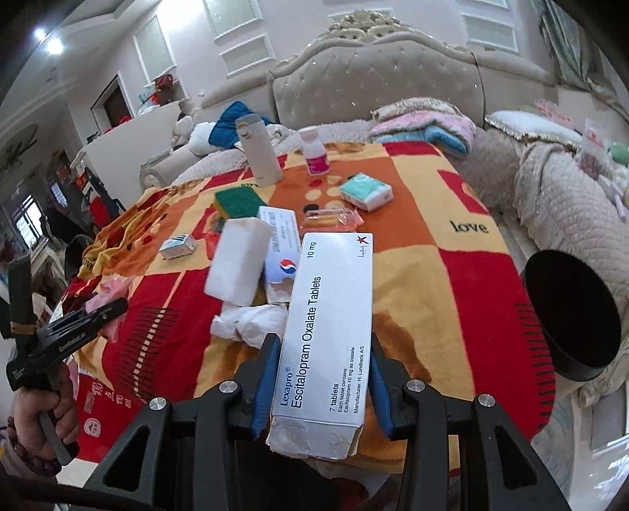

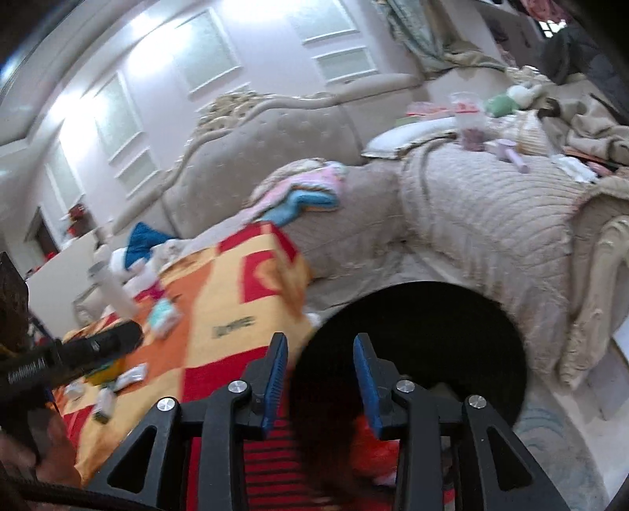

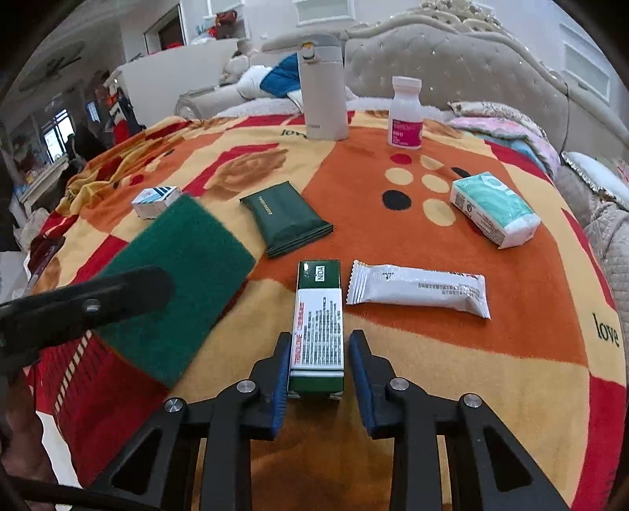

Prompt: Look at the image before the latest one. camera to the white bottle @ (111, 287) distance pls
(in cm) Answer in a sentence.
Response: It's about 42.8 cm away.

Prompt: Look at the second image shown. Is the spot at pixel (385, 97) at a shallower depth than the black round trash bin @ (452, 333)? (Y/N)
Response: N.

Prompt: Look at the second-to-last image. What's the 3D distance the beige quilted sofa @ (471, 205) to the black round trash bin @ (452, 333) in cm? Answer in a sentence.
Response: I'd say 55.1 cm.

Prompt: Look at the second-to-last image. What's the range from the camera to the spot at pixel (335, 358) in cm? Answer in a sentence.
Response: The spot at pixel (335, 358) sits about 22.9 cm away.

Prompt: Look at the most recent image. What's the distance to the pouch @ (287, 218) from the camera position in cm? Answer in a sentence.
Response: It's roughly 17.9 cm from the lens.

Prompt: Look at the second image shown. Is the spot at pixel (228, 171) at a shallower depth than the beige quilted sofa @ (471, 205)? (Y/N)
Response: N.

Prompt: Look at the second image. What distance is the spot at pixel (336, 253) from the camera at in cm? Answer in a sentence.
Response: The spot at pixel (336, 253) sits about 113.2 cm away.

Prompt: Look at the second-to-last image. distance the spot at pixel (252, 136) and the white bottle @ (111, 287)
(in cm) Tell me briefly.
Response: Looks like 133.9 cm.

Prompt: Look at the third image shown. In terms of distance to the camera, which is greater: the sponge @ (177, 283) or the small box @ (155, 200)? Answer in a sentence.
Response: My answer is the small box.

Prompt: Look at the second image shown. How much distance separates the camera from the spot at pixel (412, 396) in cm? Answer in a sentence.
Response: I'd estimate 6.8 cm.

